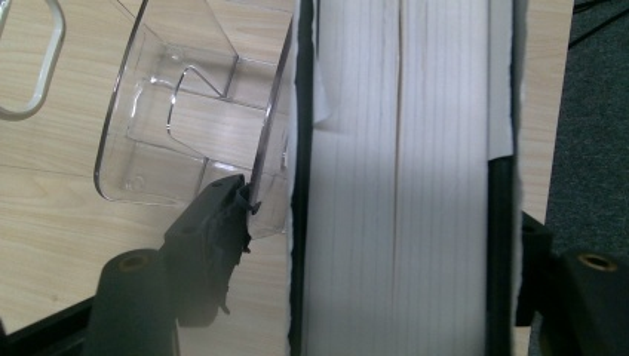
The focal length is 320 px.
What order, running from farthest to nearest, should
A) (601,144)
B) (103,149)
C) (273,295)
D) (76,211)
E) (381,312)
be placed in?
(601,144) → (76,211) → (273,295) → (103,149) → (381,312)

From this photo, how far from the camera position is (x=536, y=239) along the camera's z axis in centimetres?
7.0

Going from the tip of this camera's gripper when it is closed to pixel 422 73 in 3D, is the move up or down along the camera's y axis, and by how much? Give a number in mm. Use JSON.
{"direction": "up", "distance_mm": 28}

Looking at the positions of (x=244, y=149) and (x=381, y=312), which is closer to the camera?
(x=381, y=312)

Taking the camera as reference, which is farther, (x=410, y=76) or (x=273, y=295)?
(x=273, y=295)

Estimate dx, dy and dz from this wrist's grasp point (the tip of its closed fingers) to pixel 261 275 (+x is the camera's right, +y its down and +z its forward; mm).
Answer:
(-53, 76, 159)

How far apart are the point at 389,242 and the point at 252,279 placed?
22.9 centimetres

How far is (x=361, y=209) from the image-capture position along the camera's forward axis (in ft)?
0.21

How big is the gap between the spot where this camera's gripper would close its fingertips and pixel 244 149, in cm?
18.8

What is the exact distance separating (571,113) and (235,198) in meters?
1.15

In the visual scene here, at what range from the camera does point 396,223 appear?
65mm

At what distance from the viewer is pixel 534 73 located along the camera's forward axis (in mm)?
270

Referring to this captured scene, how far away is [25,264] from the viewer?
0.29 meters

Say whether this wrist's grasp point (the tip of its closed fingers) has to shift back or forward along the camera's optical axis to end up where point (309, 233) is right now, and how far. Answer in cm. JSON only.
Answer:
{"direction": "back", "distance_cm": 4.6}

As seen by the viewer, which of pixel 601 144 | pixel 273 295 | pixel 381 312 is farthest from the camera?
pixel 601 144

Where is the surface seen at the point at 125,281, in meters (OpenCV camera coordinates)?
(-0.035, 0.019, 0.060)

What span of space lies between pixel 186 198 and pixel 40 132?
160 mm

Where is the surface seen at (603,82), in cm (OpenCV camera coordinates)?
(83.4, -27.5, 92.5)

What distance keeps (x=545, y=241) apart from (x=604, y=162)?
1.13 metres

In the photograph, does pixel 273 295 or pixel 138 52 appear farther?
pixel 273 295

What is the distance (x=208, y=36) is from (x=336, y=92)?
0.23 m

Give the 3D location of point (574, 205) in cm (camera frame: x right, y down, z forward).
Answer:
(72.9, 7.8, 89.4)

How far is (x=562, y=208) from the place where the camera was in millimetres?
896

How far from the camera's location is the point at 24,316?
0.29 m

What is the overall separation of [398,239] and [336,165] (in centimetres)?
1.9

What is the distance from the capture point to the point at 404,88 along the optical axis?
66 millimetres

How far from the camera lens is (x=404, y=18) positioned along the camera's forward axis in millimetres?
67
